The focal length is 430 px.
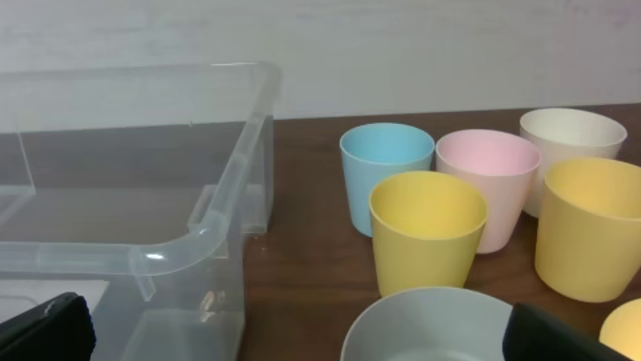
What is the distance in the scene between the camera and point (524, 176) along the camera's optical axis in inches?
12.34

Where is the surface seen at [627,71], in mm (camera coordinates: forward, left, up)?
(599, -408, 146)

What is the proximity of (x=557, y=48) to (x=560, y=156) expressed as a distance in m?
0.303

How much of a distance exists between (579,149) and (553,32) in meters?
0.297

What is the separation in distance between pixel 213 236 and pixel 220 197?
0.027m

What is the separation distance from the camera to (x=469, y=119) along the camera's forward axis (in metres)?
0.593

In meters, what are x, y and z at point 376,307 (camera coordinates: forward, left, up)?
(0.260, -0.033, -0.075)

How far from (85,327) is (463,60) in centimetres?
58.1

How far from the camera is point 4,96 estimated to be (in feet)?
1.358

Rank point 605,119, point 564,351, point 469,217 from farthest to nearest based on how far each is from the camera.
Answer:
point 605,119 → point 469,217 → point 564,351

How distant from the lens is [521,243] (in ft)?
1.220

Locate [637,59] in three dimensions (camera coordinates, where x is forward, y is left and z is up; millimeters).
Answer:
(591, -416, 160)

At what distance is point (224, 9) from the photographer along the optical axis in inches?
20.70

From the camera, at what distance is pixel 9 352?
0.205 ft

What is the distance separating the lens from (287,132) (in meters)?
0.579

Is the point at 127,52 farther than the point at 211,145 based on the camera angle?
Yes

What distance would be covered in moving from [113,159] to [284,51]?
0.832ft

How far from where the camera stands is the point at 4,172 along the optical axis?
0.460 meters

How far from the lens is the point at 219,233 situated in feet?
0.612

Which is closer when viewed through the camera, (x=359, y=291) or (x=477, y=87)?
(x=359, y=291)

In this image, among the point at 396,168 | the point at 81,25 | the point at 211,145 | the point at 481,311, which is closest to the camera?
the point at 481,311

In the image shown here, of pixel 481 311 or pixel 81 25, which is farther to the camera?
pixel 81 25

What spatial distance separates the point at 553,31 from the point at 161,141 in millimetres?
503
